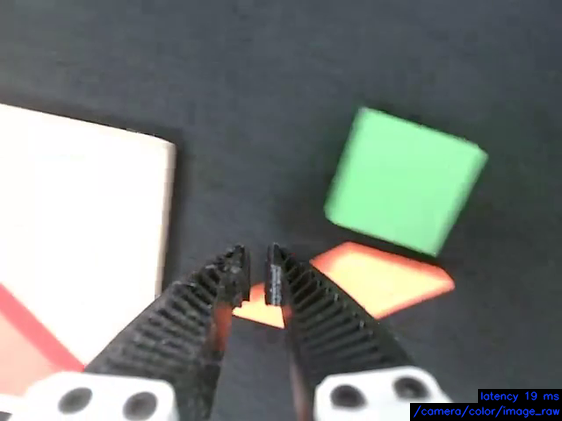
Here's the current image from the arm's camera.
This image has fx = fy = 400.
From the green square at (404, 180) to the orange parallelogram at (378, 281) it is 35 mm.
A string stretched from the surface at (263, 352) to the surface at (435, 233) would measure 79 mm.
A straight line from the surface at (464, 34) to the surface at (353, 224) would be 63 mm long.
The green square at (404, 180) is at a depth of 121 mm.
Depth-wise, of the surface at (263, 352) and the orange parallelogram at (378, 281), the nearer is the orange parallelogram at (378, 281).
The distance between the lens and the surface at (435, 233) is 128 mm.
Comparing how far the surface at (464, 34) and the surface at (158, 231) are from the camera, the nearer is the surface at (464, 34).
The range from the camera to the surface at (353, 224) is 127 mm.
